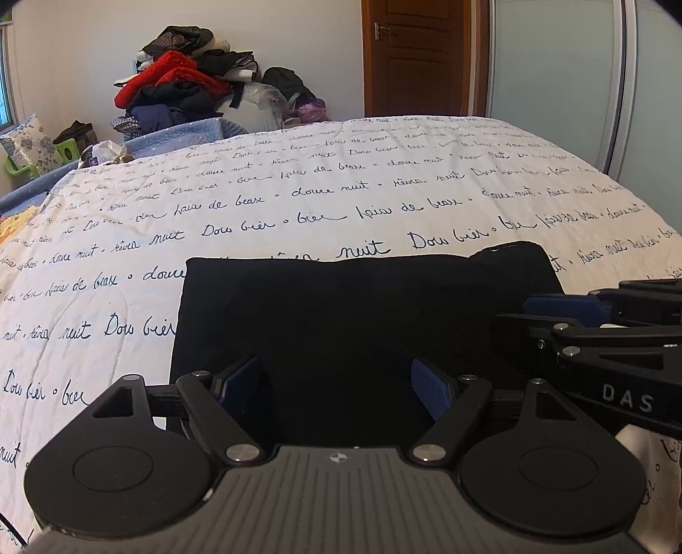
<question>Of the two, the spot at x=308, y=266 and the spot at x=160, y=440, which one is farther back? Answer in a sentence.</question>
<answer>Comparing the spot at x=160, y=440 and the spot at x=308, y=266, the more distant object is the spot at x=308, y=266.</answer>
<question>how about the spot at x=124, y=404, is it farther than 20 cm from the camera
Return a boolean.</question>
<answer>false</answer>
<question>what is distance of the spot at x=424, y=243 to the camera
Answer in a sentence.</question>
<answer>The spot at x=424, y=243 appears at a camera distance of 27.9 cm.</answer>
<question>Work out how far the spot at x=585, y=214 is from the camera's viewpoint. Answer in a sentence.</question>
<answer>The range from the camera to the spot at x=585, y=214 is 31.1 cm.</answer>
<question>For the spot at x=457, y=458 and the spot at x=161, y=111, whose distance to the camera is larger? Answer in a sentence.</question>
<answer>Of the spot at x=457, y=458 and the spot at x=161, y=111, the one sitting further away is the spot at x=161, y=111.</answer>
